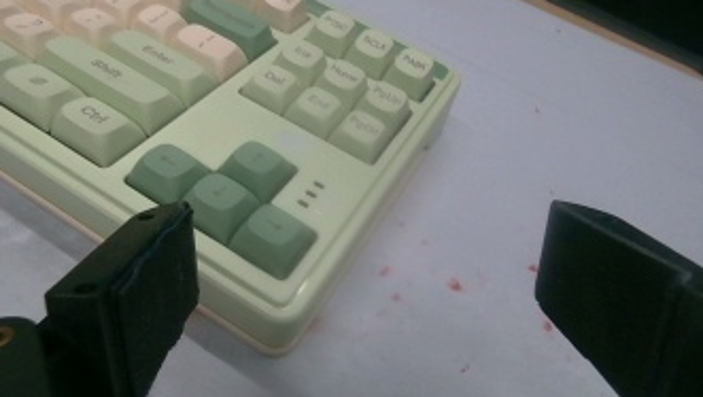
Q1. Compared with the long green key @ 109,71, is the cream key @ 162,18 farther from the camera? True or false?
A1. true

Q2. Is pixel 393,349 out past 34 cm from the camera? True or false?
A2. false

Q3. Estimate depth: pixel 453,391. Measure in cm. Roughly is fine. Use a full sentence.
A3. The distance between the lens and pixel 453,391 is 15 cm.

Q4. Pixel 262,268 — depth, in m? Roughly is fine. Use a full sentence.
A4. From where the picture was taken, pixel 262,268 is about 0.13 m away.

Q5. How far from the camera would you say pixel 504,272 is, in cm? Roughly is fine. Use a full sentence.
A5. From the viewpoint of this photo, pixel 504,272 is 19 cm away.

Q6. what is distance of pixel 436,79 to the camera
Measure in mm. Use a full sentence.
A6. Seen from the camera, pixel 436,79 lies at a depth of 210 mm.

